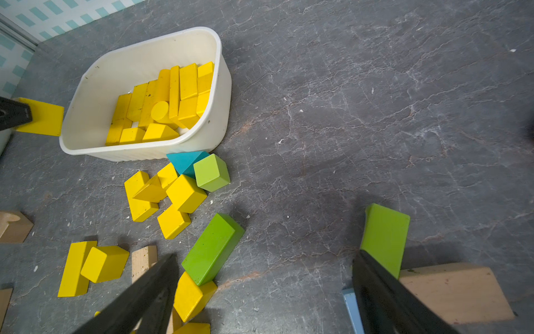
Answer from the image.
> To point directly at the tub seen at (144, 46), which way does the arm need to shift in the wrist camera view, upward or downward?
Up
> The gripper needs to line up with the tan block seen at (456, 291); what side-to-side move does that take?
Right: 13.6cm
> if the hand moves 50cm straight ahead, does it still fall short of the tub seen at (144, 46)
Nope
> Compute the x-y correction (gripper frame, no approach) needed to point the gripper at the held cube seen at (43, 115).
Left: 25.8cm; up: 3.5cm
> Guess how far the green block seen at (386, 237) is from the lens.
15.3cm
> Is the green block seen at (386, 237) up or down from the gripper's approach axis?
Down
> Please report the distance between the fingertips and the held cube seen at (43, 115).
30.2cm
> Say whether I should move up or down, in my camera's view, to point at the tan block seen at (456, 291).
Down
